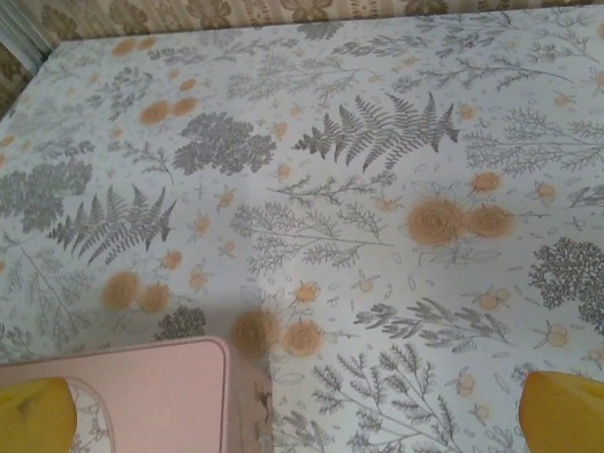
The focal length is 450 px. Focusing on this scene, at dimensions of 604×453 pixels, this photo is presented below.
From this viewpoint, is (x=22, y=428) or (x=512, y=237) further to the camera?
(x=512, y=237)

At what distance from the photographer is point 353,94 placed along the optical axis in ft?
1.550

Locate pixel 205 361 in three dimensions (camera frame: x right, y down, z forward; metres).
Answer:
(-0.058, 0.080, 0.265)

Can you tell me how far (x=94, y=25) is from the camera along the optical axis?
2.254ft

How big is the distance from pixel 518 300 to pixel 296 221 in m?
0.190

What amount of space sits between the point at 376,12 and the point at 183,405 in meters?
0.480

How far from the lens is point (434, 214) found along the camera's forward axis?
37.3cm

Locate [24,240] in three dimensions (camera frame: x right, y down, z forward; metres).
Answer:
(-0.310, 0.016, 0.492)

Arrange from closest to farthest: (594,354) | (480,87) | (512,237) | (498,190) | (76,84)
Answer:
1. (594,354)
2. (512,237)
3. (498,190)
4. (480,87)
5. (76,84)

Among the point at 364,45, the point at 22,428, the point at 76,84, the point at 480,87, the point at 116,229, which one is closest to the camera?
the point at 22,428

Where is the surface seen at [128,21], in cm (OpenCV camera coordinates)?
(-26.0, -30.7, 66.0)

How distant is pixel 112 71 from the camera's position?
0.628m

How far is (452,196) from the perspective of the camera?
378mm

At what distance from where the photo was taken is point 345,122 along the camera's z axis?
1.494ft

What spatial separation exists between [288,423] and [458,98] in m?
0.328

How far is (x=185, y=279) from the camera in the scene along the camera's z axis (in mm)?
406

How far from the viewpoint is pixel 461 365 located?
1.008 ft

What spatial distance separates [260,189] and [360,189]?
0.323 feet

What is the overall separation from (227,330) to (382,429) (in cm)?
14.3

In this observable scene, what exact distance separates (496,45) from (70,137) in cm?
51.5

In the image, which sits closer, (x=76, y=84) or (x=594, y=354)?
(x=594, y=354)

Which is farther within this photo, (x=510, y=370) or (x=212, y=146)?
(x=212, y=146)

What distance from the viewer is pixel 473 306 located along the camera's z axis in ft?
1.069
